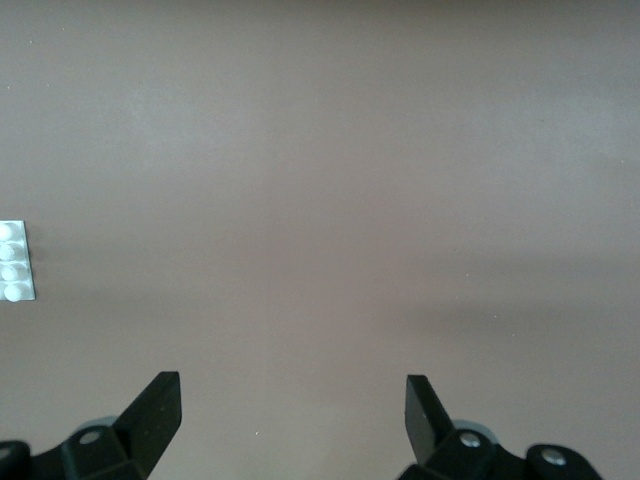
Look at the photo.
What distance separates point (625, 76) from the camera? Looking through the camera, point (625, 76) is about 52.1 centimetres away.
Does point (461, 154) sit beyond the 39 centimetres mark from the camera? yes
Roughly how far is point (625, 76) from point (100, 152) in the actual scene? The real-world distance between point (625, 76) and point (100, 152) is approximately 74.8 centimetres.
